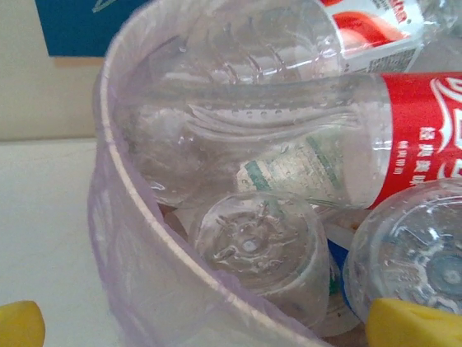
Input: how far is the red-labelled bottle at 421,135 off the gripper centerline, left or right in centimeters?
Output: Right by 8 cm
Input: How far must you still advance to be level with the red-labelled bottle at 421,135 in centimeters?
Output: 5 cm
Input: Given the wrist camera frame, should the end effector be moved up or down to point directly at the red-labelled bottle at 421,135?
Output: Up
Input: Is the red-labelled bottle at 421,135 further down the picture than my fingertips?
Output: No
